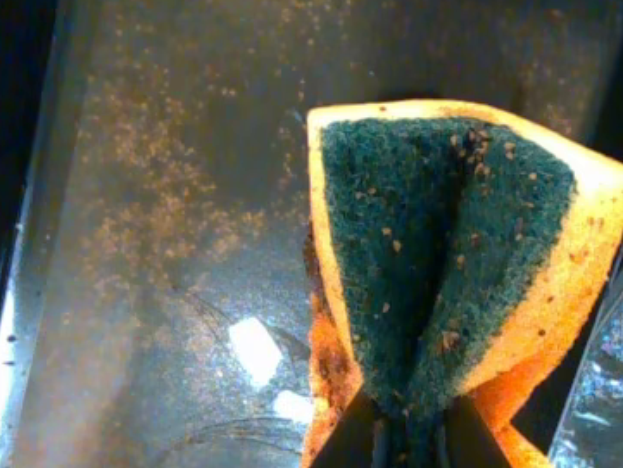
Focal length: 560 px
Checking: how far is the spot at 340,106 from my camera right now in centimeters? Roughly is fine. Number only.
18
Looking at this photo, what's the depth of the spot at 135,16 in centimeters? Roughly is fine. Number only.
18
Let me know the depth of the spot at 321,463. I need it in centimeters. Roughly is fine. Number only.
7
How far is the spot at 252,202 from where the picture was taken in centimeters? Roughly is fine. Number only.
19
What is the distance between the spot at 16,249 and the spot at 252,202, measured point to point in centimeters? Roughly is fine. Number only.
8
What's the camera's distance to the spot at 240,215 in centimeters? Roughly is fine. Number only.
19
